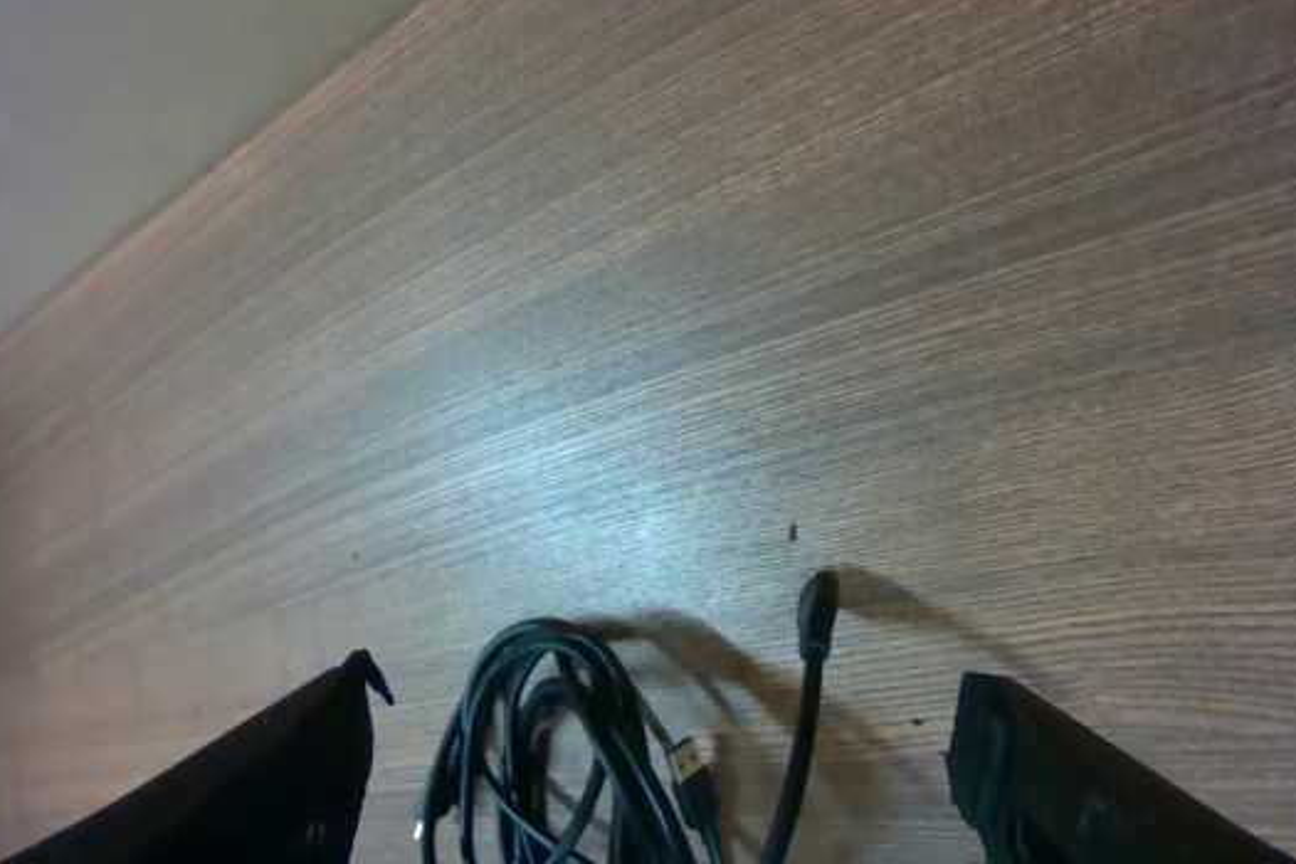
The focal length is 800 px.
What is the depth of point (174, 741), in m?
0.500
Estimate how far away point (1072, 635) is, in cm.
24.2
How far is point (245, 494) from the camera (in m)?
0.470
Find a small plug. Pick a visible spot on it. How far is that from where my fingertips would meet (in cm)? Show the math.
Where the fingertips would meet: at (671, 712), depth ≈ 9.5 cm
Small plug: at (820, 593), depth ≈ 28.1 cm
Ahead = object depth - fingertip depth = 28.1 - 9.5 = 18.6 cm
Right of the fingertips ≈ 5.2 cm
Down from the fingertips ≈ 2.7 cm
Distance = √(ahead² + right² + down²) = √(18.6² + 5.2² + 2.7²) = 19.5 cm
